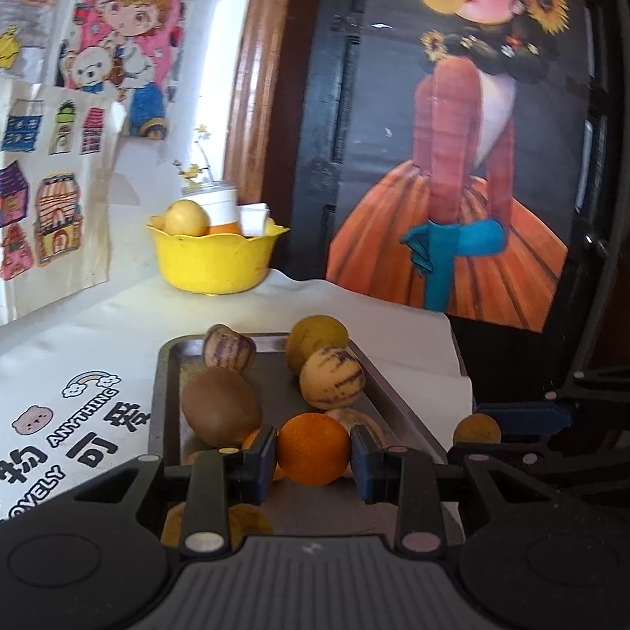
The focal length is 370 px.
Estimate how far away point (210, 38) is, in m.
0.477
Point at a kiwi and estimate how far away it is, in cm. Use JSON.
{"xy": [222, 408], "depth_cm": 23.5}
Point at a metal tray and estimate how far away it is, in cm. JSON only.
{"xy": [297, 509], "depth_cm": 21.2}
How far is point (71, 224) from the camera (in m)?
0.365
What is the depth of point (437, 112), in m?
0.667
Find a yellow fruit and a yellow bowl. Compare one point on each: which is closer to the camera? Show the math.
Yellow fruit: at (315, 331), depth ≈ 33.8 cm
Yellow bowl: at (213, 264), depth ≈ 47.0 cm
Comparison: 33.8 < 47.0
Closer: yellow fruit
